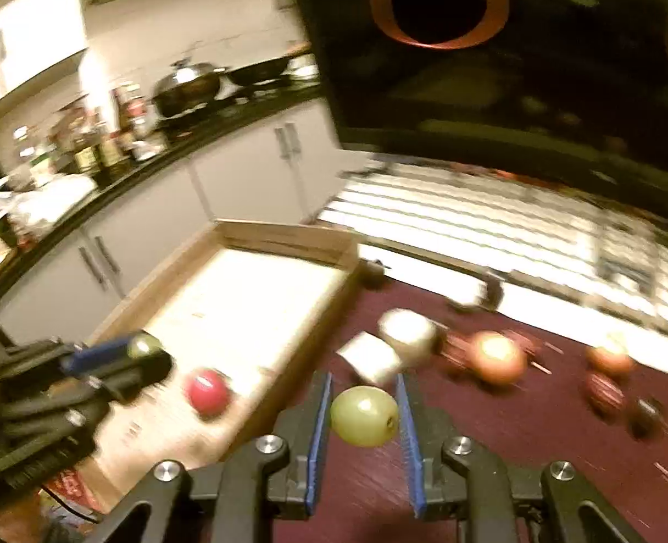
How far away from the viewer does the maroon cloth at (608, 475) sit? Maybe 12.5 cm.
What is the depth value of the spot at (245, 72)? Roughly 119.5 cm from the viewpoint.
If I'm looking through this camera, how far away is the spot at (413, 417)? Roughly 8.6 cm from the viewpoint.
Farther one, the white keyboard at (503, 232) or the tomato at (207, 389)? The white keyboard is farther.
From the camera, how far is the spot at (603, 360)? 17.2 cm.
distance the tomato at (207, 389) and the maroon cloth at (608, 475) 27.3 cm
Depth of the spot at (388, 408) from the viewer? Depth: 10.5 cm.
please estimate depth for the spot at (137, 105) Roughly 88.1 cm.
